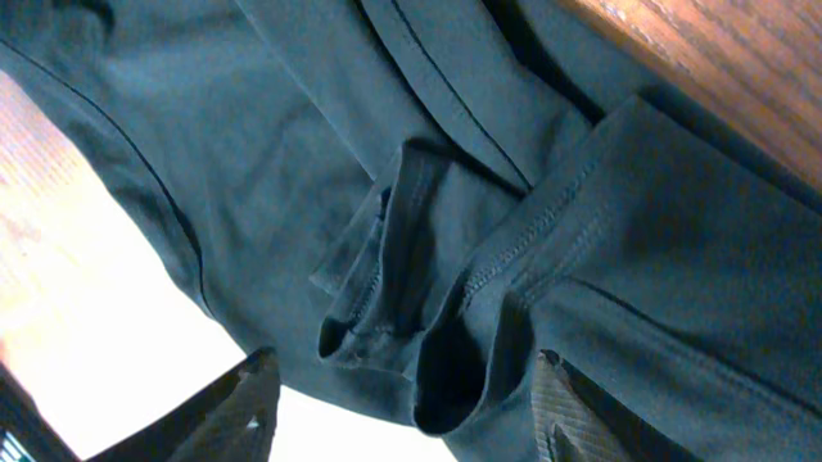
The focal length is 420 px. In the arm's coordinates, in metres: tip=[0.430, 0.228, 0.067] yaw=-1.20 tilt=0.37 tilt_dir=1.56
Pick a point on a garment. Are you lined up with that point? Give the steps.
Garment: pixel (427, 191)
Where the gripper would land: (461, 288)
Offset right in the picture ≈ -0.014 m
Offset up in the picture ≈ 0.032 m
Picture right, in the arm's axes = (cos(yaw), sin(yaw)) = (cos(-1.20), sin(-1.20)) = (0.362, -0.932)
Picture up, in the arm's axes = (-sin(yaw), cos(yaw)) = (0.932, 0.362)
Move = offset right * picture right + offset up * picture up = -0.014 * (0.362, -0.932) + 0.032 * (0.932, 0.362) = (0.025, 0.025) m
Goal = tip + move = (0.430, 0.228) + (0.025, 0.025) = (0.455, 0.253) m
Distance to move = sqrt(0.025^2 + 0.025^2) = 0.035 m
Lined up (within 0.02 m)? 0.035 >= 0.02, so no
